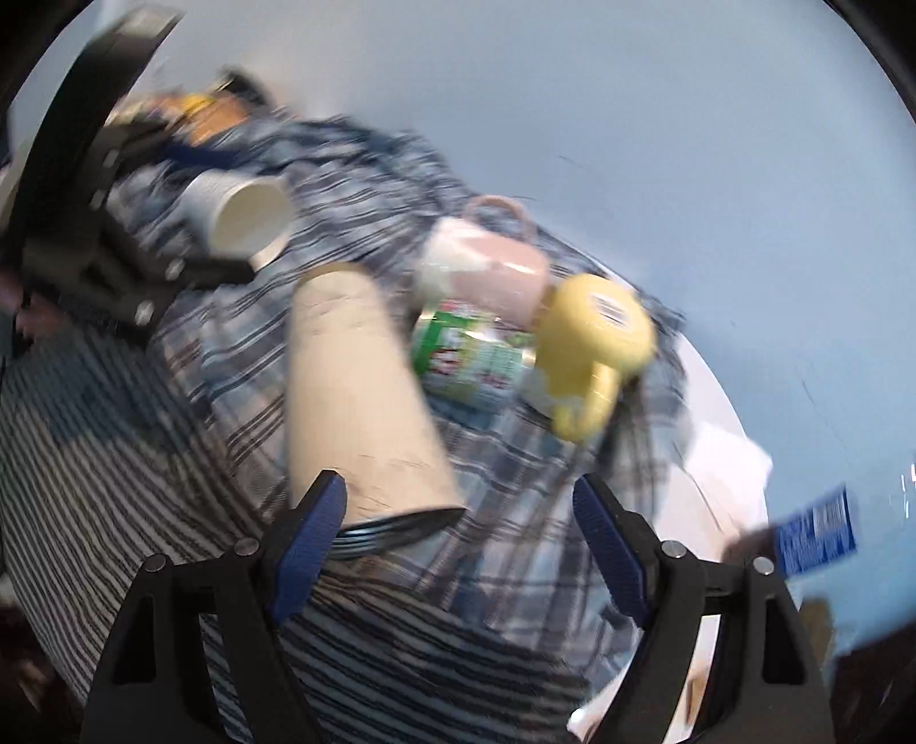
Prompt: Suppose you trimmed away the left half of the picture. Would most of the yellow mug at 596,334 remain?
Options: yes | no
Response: yes

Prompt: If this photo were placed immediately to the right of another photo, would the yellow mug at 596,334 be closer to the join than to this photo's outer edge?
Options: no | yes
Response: no

